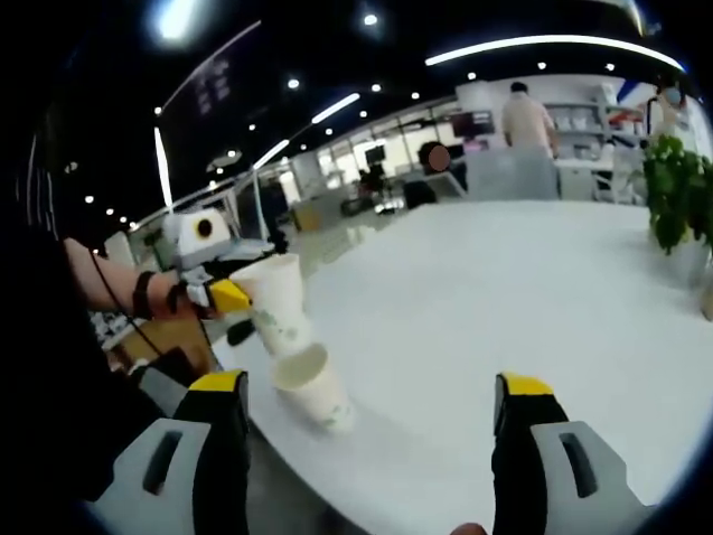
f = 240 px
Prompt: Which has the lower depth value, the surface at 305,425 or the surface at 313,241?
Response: surface at 305,425

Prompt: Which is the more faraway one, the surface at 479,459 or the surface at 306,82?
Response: surface at 306,82

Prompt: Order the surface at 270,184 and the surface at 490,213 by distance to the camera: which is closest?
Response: surface at 490,213

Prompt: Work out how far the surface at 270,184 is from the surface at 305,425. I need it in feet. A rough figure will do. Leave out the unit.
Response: 19

